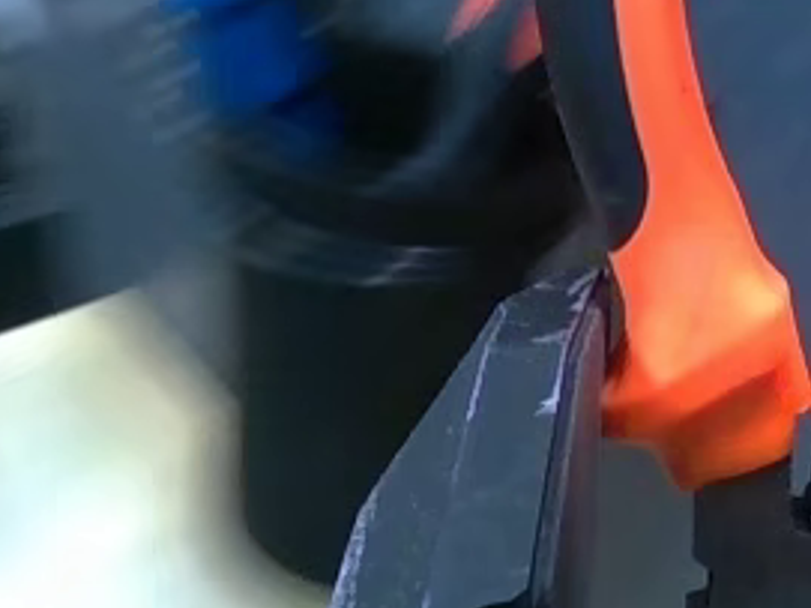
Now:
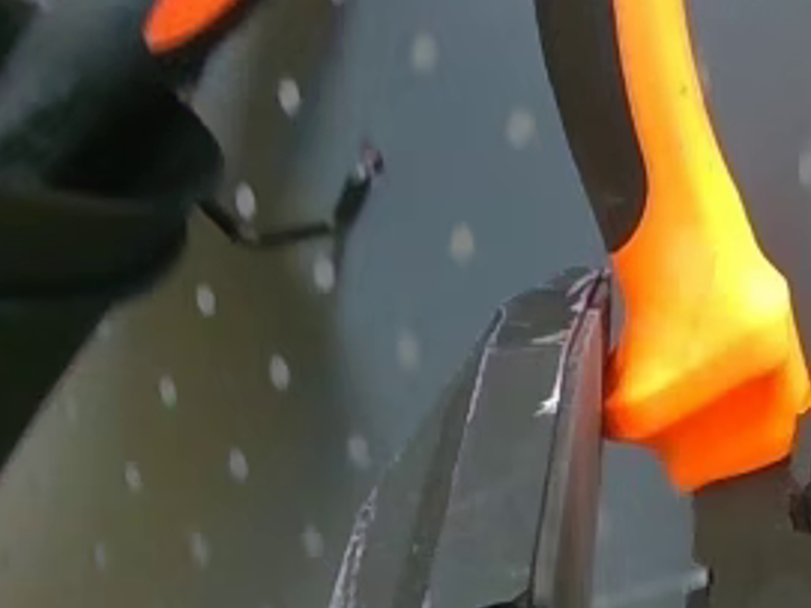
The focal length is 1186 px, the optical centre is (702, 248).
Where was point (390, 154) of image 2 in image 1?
hidden
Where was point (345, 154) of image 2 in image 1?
hidden
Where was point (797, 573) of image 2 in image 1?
moved
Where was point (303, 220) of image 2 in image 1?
hidden
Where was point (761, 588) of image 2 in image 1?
moved
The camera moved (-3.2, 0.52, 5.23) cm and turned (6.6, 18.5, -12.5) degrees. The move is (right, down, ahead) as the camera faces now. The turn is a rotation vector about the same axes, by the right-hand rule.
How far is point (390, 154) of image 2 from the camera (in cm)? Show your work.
In image 1: hidden, so can't triangulate
Depth ~ 22.0 cm
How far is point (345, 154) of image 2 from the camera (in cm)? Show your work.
In image 1: hidden, so can't triangulate
Depth ~ 22.5 cm
